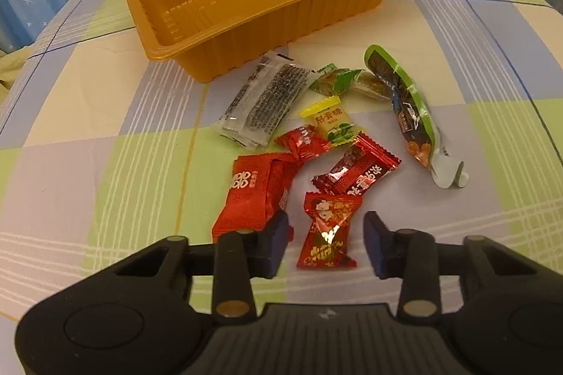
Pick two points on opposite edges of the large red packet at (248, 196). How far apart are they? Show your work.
Real span ≈ 3.5 cm
Opposite edges: (229, 190), (284, 208)
Span in pixels = √((284 - 229)² + (208 - 190)²) = 58 px
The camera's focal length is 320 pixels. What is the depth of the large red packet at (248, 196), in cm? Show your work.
Distance from the camera = focal length × real span / span in pixels = 320 × 3.5 / 58 = 19.3 cm
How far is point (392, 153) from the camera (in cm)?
22.0
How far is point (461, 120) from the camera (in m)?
0.24
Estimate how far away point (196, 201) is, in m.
0.20
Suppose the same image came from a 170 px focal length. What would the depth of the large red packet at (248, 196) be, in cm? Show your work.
Distance from the camera = focal length × real span / span in pixels = 170 × 3.5 / 58 = 10.3 cm
